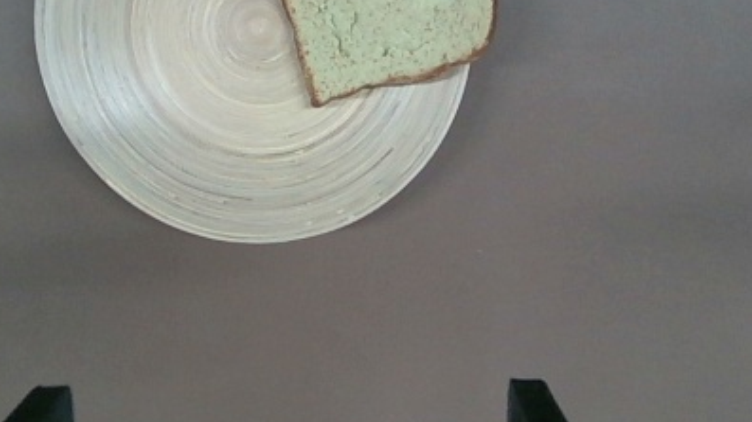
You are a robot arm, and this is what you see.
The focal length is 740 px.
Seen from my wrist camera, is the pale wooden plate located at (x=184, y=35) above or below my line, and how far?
9.1 cm up.

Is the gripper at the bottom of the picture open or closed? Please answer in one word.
Open

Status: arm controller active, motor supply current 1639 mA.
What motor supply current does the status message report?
The reported motor supply current is 1639 mA.

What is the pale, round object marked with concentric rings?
It is a plate.

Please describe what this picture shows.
The picture shows a slice of bread resting on a pale round plate on a plain grey-brown surface, with two dark gripper tips visible at the bottom edge.

